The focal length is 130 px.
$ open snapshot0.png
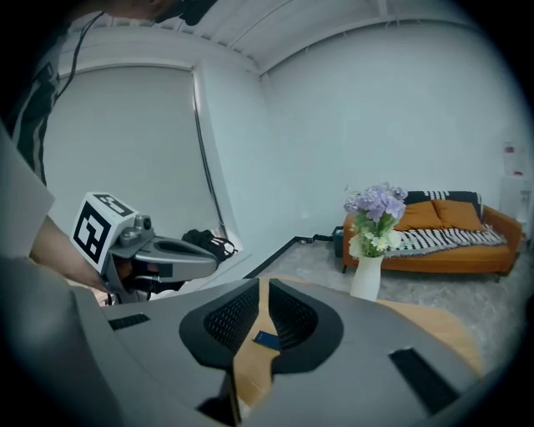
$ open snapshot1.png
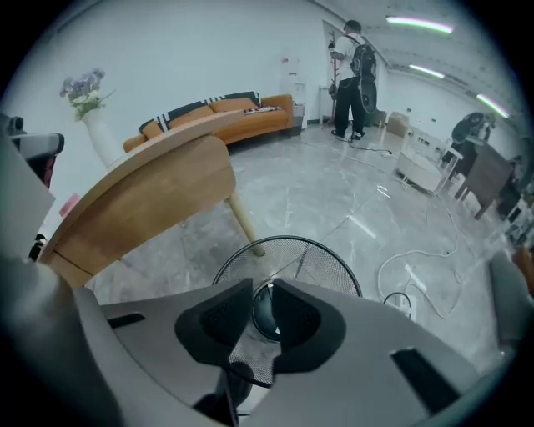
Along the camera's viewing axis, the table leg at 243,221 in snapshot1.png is 13.2 inches out.
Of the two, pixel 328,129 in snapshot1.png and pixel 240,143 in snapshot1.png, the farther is pixel 328,129 in snapshot1.png.
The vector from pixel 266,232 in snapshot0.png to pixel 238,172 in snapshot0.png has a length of 27.8 inches.
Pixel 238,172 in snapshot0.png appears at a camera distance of 43.8 inches.
